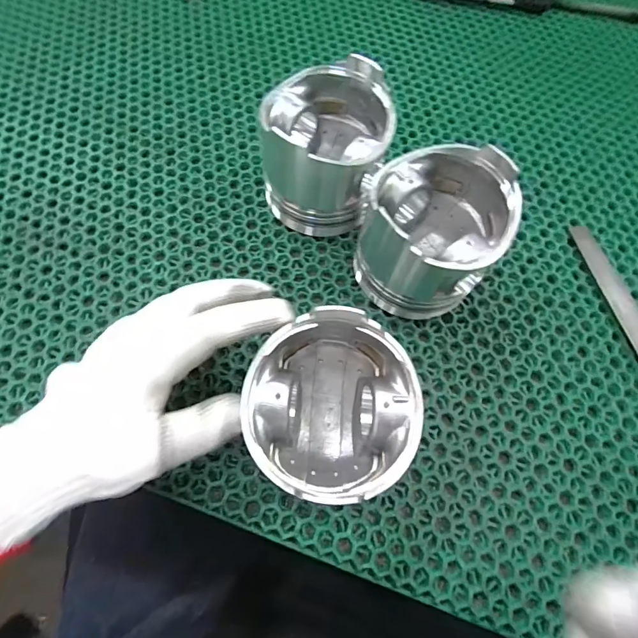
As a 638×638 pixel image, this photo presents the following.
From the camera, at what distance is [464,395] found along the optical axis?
0.919 ft

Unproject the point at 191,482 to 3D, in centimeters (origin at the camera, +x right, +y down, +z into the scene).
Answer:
(-8.0, 10.3, 25.4)

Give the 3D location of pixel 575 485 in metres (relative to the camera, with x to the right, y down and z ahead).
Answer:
(0.165, 0.108, 0.261)

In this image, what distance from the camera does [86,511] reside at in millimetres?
419

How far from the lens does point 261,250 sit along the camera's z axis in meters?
0.316

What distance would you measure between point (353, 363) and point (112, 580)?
0.327 metres

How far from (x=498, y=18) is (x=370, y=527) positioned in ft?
1.697

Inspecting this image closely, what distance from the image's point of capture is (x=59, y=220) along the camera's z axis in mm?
317

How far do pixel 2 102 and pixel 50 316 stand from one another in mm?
224

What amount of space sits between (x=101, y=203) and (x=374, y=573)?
0.329m

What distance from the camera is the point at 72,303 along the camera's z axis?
0.293 m

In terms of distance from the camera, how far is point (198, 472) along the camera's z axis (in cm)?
25.6

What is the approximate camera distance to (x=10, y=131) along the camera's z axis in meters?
0.348

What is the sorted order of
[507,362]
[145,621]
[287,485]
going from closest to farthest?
[287,485], [507,362], [145,621]

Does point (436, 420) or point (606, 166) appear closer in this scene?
point (436, 420)

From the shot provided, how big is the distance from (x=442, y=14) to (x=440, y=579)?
1.712 feet

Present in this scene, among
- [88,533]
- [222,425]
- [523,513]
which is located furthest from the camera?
[88,533]

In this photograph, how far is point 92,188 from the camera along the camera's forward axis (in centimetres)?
32.9

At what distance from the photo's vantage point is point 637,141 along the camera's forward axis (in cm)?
37.8

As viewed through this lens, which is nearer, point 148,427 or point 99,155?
point 148,427

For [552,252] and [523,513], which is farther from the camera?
[552,252]

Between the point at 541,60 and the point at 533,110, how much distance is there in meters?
0.078

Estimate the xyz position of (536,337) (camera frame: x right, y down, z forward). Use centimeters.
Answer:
(16.1, 1.3, 29.8)
